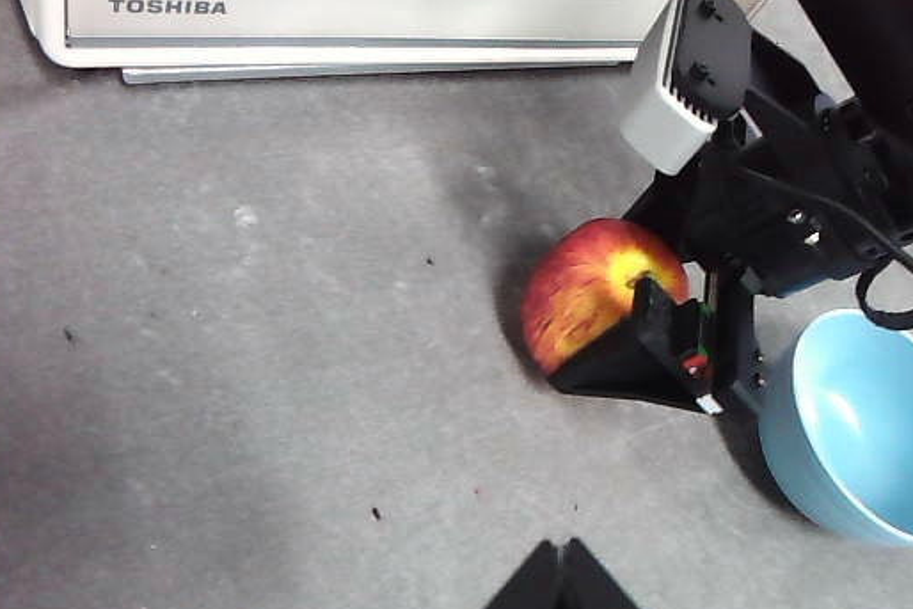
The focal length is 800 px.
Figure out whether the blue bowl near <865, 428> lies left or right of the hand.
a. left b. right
b
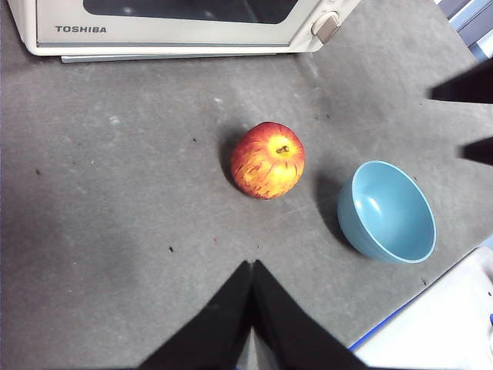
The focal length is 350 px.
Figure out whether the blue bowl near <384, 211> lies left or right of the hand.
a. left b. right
b
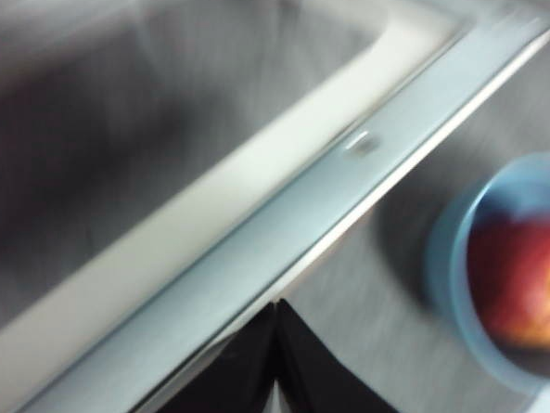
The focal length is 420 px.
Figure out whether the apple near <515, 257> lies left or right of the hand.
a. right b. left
a
